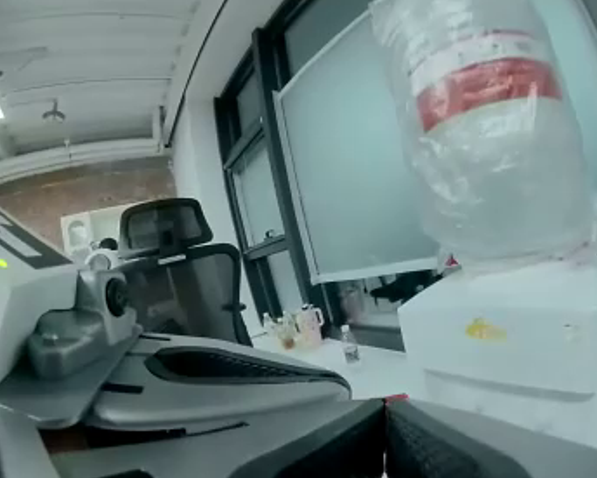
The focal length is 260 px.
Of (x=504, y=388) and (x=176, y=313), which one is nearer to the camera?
(x=504, y=388)

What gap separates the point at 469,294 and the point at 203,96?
2904 mm

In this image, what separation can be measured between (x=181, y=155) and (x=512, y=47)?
10.050 ft

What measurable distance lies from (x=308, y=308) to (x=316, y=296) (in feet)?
0.451

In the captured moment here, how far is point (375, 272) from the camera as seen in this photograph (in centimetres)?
123.3

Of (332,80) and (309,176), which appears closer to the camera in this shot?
(332,80)

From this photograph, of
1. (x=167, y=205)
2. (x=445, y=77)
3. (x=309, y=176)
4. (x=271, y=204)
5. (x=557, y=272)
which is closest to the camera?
(x=557, y=272)

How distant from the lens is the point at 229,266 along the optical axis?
1102 mm

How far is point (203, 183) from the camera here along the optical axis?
7.984ft

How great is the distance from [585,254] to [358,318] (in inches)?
58.85

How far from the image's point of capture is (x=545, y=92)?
0.199 m

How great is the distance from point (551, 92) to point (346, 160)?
1114mm

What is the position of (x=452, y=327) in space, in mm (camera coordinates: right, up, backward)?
(187, -111, -275)

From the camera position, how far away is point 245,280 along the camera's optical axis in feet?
7.984

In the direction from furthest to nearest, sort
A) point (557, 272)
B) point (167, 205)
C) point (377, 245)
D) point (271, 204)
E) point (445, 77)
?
point (271, 204) → point (377, 245) → point (167, 205) → point (445, 77) → point (557, 272)

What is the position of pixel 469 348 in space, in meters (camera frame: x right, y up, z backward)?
(0.202, -0.134, -0.253)

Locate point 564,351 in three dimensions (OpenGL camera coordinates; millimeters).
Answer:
(255, -109, -153)

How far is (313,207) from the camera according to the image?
62.44 inches

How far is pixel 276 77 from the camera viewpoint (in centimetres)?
175.9

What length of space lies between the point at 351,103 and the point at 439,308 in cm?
118.9

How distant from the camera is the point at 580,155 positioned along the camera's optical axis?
0.195 meters

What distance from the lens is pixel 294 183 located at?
1690mm

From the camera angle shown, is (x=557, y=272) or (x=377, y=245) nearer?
(x=557, y=272)
